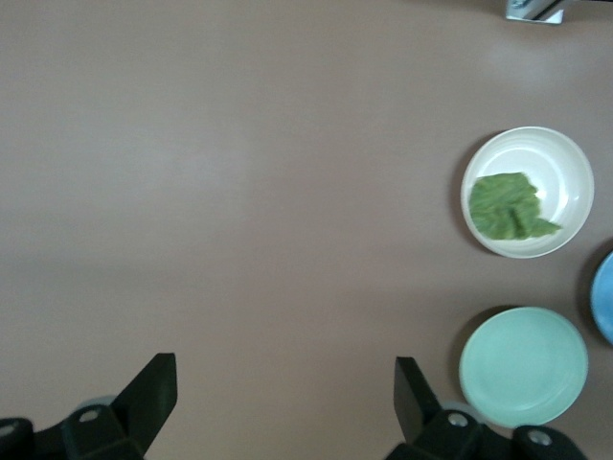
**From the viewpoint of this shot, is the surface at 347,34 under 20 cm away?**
No

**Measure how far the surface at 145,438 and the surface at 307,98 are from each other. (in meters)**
Somewhere around 0.527 m.

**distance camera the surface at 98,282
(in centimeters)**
59.5 cm.

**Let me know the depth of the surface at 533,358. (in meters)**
Depth: 0.592 m.

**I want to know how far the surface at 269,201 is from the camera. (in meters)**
About 0.582 m.

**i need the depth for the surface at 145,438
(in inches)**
It's about 4.9 in away.

